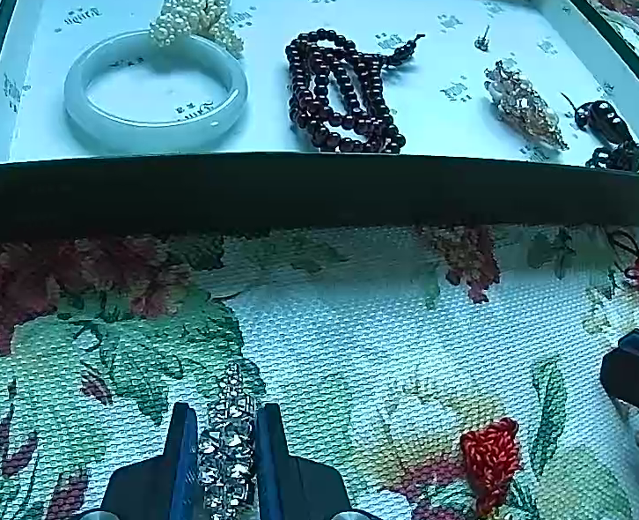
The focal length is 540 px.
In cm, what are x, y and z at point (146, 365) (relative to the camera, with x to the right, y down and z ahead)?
(-4.6, 2.8, 13.8)

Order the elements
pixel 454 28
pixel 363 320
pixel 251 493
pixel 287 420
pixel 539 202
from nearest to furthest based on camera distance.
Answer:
pixel 251 493 → pixel 287 420 → pixel 363 320 → pixel 539 202 → pixel 454 28

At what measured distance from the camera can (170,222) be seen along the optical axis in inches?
6.19

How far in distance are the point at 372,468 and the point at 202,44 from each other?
16.9cm

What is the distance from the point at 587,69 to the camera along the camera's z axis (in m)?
0.311

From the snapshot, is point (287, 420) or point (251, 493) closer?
point (251, 493)

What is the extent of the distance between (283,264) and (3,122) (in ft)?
0.355

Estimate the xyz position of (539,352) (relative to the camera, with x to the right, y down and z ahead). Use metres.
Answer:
(0.076, 0.030, 0.174)

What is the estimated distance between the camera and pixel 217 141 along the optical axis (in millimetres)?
188

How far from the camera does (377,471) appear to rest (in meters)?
0.137

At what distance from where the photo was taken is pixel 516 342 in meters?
0.174

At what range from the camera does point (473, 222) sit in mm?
198

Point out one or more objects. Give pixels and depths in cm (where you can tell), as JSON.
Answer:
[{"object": "tray", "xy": [315, 199], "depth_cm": 16.4}, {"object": "bangle", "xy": [155, 94]}, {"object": "rhinestone brooch", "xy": [229, 455], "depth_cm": 12.0}]

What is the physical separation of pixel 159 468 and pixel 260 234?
0.095 metres

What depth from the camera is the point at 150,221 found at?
155 millimetres

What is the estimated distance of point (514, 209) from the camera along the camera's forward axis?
0.194 m

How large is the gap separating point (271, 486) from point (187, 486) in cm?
1.5

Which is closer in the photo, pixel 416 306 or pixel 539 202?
pixel 416 306
